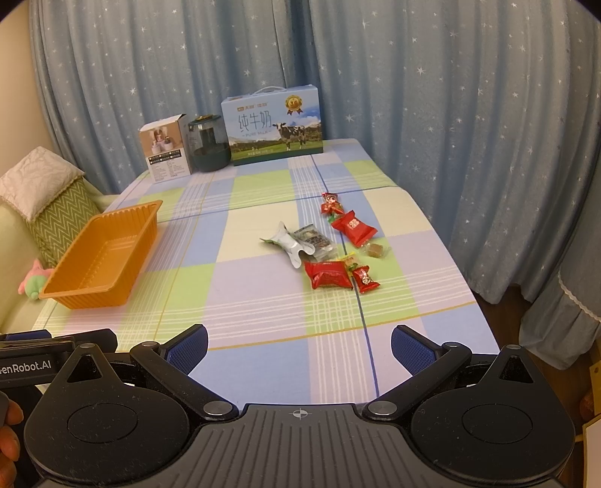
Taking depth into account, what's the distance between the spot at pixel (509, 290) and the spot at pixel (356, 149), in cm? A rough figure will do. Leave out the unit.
117

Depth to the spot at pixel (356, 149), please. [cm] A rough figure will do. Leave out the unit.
81

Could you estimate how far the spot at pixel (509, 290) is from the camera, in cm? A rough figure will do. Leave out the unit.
122

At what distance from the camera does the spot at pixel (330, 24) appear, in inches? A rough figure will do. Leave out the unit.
26

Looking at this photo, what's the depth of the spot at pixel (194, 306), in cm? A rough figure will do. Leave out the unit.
40

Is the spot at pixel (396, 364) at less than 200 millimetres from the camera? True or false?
False

